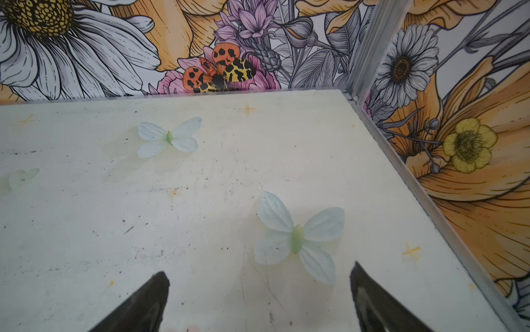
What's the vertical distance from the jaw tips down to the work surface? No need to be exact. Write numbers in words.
four inches
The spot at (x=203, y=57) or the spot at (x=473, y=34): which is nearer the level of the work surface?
the spot at (x=203, y=57)
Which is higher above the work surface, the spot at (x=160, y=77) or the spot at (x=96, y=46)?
the spot at (x=96, y=46)
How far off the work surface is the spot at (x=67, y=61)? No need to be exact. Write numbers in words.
two inches
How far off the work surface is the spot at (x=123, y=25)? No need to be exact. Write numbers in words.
four inches
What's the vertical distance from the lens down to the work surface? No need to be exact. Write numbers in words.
eight inches
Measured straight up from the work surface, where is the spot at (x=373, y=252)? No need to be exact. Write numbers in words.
zero inches
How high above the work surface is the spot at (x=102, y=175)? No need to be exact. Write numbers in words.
zero inches
